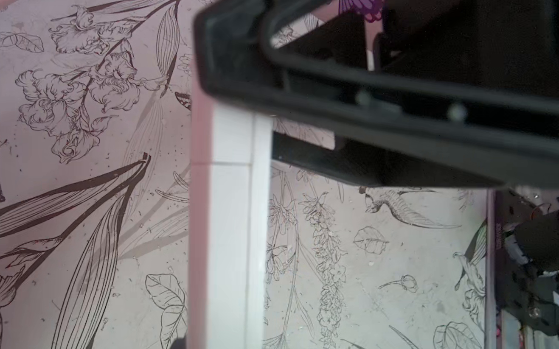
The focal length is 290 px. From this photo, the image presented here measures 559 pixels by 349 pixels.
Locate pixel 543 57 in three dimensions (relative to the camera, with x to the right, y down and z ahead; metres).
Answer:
(0.044, -0.019, 0.063)

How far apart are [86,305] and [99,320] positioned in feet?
0.06

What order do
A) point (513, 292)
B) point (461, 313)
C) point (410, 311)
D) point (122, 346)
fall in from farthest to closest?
point (513, 292) → point (461, 313) → point (410, 311) → point (122, 346)

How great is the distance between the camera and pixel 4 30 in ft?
1.00

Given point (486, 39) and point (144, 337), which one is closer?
point (486, 39)

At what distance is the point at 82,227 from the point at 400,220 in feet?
1.26

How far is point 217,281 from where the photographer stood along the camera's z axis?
5.9 centimetres

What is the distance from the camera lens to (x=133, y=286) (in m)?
0.23

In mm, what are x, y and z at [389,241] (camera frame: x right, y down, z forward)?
(130, 80, 391)

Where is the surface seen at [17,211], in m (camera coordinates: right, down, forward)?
(-0.241, 0.031, 0.217)

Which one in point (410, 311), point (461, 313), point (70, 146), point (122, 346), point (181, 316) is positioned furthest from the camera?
point (461, 313)

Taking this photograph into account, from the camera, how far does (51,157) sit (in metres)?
0.26

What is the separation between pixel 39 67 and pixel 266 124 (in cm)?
38.9

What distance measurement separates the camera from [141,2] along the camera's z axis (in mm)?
434

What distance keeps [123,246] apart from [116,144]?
11.3cm

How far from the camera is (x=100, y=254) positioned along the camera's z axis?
233 mm

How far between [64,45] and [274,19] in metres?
0.41

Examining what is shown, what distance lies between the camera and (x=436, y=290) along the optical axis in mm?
382

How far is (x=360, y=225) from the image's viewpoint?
38.5 centimetres

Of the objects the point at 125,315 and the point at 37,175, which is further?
the point at 37,175

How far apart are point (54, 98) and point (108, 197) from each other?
0.14 meters

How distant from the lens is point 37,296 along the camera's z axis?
0.640 feet
